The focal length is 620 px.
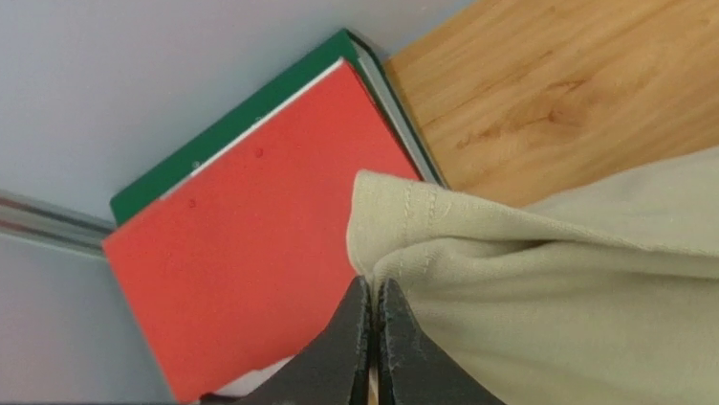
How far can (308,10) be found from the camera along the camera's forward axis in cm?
55.9

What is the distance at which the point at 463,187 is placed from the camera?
57.4 centimetres

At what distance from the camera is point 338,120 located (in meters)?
0.55

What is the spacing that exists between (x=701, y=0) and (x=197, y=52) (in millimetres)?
437

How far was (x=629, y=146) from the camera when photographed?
514 millimetres

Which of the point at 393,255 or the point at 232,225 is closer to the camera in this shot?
the point at 393,255

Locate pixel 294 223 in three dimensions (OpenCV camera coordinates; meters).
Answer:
(-0.059, 0.019, 0.566)

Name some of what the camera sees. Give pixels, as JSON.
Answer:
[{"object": "t-shirt", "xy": [692, 253]}]

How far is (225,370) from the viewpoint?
584mm

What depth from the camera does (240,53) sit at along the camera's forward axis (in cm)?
57.4

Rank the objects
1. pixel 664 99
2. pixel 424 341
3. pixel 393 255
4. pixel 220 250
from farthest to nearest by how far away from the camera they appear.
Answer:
1. pixel 220 250
2. pixel 664 99
3. pixel 393 255
4. pixel 424 341

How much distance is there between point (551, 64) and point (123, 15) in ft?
1.21

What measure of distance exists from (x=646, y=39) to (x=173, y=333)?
0.51 metres

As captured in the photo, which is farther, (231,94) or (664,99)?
(231,94)

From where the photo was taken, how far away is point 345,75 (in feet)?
1.82

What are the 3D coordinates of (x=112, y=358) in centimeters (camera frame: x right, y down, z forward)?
(-26.2, 16.6, 66.2)

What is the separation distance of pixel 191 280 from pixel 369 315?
0.51 m

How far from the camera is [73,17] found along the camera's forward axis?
47.9cm
